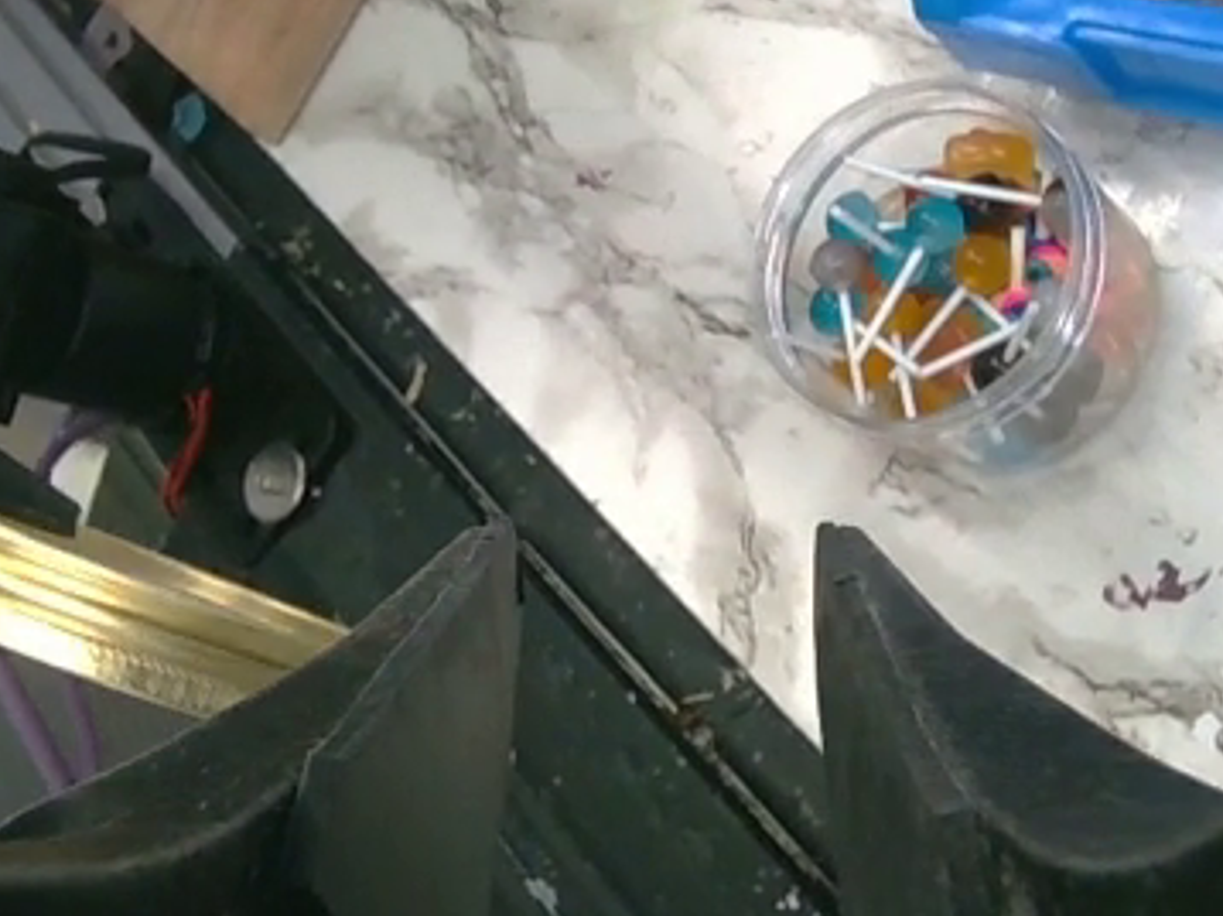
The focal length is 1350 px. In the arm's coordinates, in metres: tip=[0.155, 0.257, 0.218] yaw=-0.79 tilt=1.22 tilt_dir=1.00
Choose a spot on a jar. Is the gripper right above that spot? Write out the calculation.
Jar: at (944, 247)
Where the gripper would land: (1139, 672)
Offset right in the picture ≈ -0.025 m
Offset up in the picture ≈ 0.098 m
Picture right, in the arm's axes = (cos(yaw), sin(yaw)) = (cos(-0.79), sin(-0.79)) = (0.704, -0.710)
Picture up, in the arm's axes = (-sin(yaw), cos(yaw)) = (0.710, 0.704)
Move = offset right × picture right + offset up × picture up = -0.025 × (0.704, -0.710) + 0.098 × (0.710, 0.704) = (0.052, 0.087) m
Target = tip + move = (0.155, 0.257) + (0.052, 0.087) = (0.207, 0.344) m
Length of the move = √(0.052² + 0.087²) = 0.101 m
Lined up (within 0.02 m)? 0.101 ≥ 0.02, so no
